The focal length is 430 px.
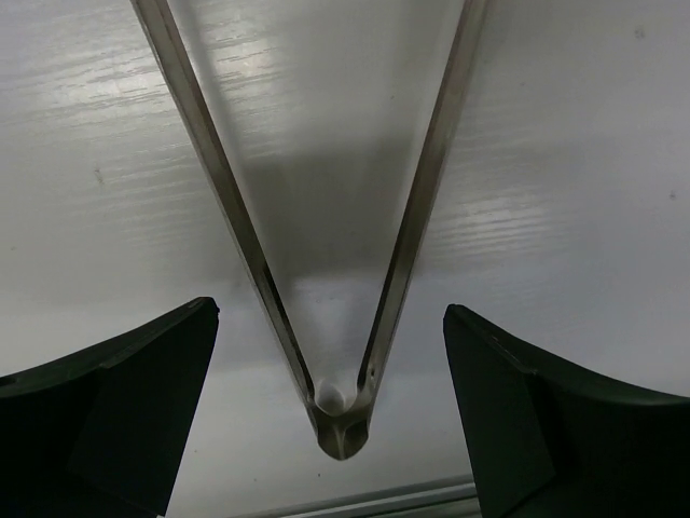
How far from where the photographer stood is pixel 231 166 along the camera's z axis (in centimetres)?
14.5

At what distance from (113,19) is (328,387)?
0.16 metres

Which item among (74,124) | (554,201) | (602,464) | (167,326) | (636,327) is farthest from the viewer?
(636,327)

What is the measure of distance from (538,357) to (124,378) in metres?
0.09

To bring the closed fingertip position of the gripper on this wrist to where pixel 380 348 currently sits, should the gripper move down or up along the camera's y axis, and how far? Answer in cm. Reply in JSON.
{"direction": "down", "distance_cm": 2.0}

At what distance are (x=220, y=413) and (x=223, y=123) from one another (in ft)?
0.42

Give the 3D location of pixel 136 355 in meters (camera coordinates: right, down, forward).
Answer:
(-0.047, 0.021, 0.096)

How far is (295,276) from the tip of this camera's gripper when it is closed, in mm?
23

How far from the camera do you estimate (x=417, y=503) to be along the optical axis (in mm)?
228

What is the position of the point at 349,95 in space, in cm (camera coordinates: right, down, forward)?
(0.2, -5.5, 13.8)

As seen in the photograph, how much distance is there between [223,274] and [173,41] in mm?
80

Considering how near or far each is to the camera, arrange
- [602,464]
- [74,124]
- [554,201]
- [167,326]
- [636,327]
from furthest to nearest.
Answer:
[636,327] → [554,201] → [74,124] → [167,326] → [602,464]

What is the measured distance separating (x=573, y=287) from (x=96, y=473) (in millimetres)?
174

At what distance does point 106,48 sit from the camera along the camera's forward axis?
0.13m

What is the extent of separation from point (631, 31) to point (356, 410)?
0.583 feet

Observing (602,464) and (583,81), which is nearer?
(602,464)

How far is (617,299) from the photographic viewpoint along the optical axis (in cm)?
18.0

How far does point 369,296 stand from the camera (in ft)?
0.56

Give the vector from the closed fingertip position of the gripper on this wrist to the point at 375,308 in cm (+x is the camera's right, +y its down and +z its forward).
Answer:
(1.9, 0.2, 2.4)

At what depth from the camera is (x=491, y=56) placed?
5.34 inches

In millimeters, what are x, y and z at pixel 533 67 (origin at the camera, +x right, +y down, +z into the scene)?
(62, -64, 138)

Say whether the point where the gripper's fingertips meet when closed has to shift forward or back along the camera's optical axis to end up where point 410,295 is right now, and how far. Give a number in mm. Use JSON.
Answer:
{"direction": "forward", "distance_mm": 22}

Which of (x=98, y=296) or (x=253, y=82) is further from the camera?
(x=98, y=296)

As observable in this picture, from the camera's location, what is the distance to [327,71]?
134 millimetres

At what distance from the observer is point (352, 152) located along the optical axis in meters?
0.15

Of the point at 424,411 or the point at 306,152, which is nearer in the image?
the point at 306,152

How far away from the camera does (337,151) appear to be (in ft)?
0.48
